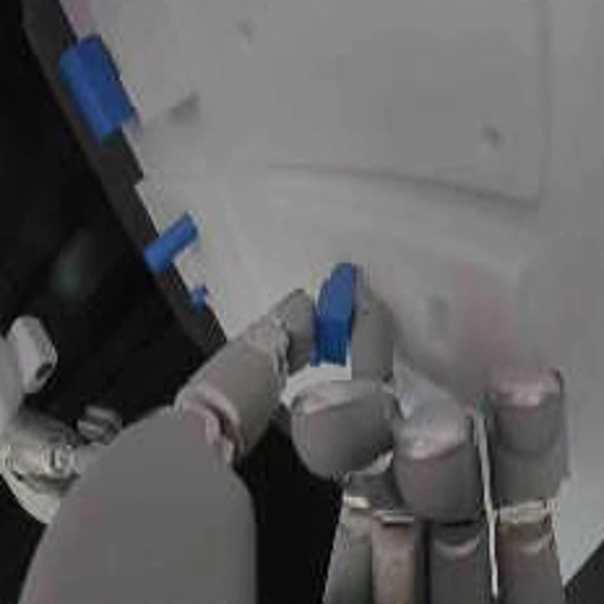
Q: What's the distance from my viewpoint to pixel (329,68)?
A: 9.3 cm.
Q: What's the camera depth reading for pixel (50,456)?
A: Estimated at 23.1 cm.
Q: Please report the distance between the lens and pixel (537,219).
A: Its depth is about 7.3 cm.
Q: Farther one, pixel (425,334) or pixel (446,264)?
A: Pixel (425,334), by depth.
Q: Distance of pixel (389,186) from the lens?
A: Its depth is about 10.4 cm.
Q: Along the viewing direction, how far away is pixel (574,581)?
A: It's about 11.3 cm away.
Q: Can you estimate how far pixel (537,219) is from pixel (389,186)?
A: Best guess: 4.4 cm.
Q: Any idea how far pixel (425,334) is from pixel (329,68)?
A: Estimated: 7.5 cm.
